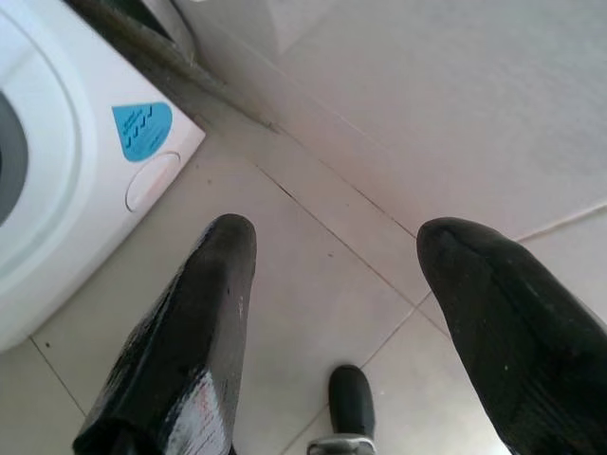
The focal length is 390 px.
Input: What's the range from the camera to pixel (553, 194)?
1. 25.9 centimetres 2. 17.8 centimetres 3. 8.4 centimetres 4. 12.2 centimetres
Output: 1. 25.9 centimetres
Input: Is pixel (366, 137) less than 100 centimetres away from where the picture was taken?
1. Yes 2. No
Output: 1. Yes
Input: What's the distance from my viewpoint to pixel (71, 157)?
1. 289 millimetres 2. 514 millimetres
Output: 2. 514 millimetres
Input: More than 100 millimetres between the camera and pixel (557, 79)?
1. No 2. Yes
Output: 2. Yes
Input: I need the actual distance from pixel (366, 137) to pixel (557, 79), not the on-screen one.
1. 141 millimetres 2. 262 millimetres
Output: 2. 262 millimetres
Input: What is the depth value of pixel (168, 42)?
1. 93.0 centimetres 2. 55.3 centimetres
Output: 2. 55.3 centimetres
